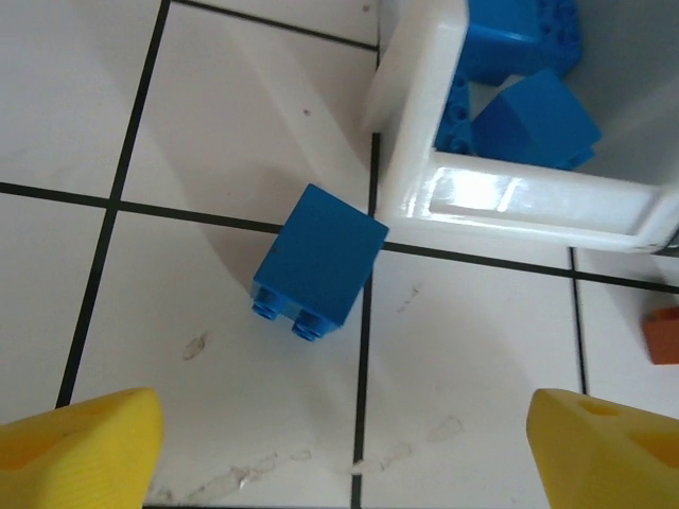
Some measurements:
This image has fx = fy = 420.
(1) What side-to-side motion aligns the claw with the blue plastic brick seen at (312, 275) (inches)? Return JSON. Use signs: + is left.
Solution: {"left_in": 0.4}
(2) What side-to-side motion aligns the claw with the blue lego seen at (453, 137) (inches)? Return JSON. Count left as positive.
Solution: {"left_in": -1.8}
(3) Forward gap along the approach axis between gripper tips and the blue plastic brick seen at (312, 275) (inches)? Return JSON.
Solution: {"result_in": 1.9}
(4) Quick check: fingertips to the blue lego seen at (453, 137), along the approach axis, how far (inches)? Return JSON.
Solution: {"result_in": 4.2}
